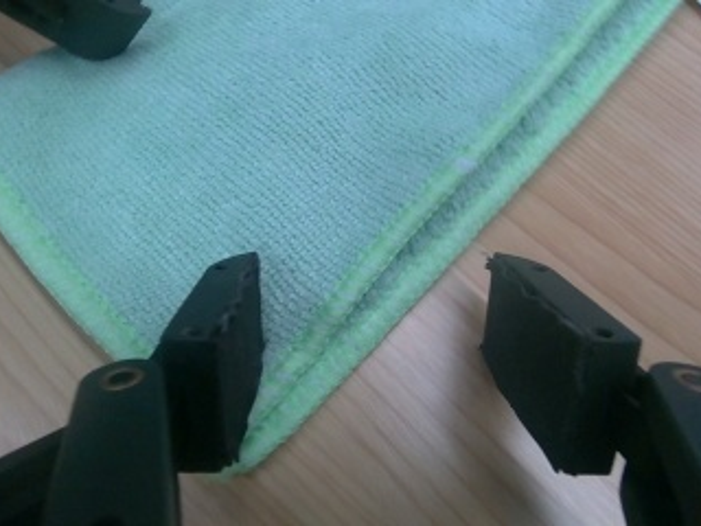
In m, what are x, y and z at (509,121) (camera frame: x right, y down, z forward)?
(0.042, -0.038, 0.129)

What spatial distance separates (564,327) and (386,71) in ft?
0.271

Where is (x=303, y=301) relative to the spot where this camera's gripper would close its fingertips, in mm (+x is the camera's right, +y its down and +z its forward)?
(-16, 2, -6)

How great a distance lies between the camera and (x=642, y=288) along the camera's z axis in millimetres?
116

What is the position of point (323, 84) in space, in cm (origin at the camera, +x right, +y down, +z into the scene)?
(-0.7, -4.6, 12.1)

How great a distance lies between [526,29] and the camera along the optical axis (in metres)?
0.141

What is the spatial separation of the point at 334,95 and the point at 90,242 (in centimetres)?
6.7

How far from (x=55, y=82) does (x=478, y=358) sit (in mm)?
132

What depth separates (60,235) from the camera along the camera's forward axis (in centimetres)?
10.1

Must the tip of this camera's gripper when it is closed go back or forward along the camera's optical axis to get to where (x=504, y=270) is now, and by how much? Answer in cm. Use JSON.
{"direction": "back", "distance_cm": 2.5}

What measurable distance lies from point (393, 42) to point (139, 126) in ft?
0.228

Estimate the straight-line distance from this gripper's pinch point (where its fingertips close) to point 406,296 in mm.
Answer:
8

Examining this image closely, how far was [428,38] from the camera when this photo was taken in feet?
0.434

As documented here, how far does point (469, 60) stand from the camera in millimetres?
136

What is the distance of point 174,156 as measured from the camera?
4.37 inches

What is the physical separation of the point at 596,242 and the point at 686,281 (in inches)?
0.87

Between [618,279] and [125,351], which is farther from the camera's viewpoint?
[618,279]

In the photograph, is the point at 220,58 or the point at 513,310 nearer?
the point at 513,310

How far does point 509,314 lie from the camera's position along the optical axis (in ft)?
0.274

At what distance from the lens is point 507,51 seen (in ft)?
0.451

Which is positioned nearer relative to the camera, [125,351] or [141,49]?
[125,351]

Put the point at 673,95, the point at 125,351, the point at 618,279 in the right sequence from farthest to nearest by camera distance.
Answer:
the point at 673,95, the point at 618,279, the point at 125,351

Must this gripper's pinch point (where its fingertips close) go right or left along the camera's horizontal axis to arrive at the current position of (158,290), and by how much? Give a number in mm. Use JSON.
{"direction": "left", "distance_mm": 44}

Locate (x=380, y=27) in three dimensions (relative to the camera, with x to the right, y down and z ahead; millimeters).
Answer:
(8, -65, 131)

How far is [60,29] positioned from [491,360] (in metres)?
0.139

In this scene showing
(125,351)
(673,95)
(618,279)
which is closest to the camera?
(125,351)

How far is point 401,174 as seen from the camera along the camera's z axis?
0.109 meters
